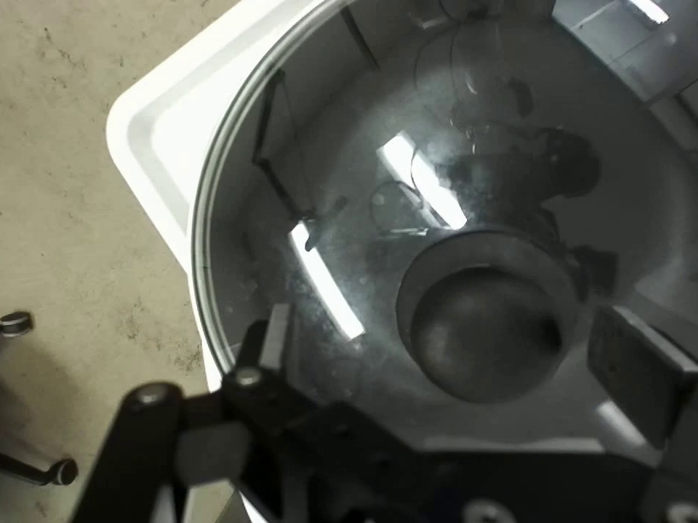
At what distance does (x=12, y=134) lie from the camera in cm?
128.5

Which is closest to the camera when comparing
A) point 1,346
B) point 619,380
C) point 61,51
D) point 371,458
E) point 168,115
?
point 371,458

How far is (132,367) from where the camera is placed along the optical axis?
1406 millimetres

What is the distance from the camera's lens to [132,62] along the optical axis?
1.167 m

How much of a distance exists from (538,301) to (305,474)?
0.321 feet

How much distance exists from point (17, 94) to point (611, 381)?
57.46 inches

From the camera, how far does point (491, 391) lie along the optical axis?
6.41 inches

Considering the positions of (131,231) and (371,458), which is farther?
(131,231)

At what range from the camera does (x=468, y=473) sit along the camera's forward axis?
0.281 feet

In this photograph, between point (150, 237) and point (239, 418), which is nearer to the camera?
point (239, 418)

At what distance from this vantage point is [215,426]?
0.109 metres

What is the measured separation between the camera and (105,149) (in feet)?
4.097

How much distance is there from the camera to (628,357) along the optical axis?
0.142m

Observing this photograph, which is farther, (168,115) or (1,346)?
(1,346)

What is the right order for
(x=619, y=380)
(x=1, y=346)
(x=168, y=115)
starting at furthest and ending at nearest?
(x=1, y=346) → (x=168, y=115) → (x=619, y=380)

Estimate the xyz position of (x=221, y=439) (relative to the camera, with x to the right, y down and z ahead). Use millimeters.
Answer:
(-27, 37, 111)

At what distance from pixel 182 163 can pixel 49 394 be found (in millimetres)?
1413

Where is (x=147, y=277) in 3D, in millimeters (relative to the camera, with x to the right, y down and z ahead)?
(-502, 39, 1326)

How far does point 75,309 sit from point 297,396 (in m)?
1.469

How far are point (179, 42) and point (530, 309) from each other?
3.795 feet

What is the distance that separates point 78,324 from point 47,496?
60.6 centimetres

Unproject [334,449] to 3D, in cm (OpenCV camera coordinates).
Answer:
(-0.2, 3.1, 8.7)

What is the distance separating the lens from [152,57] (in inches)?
45.43
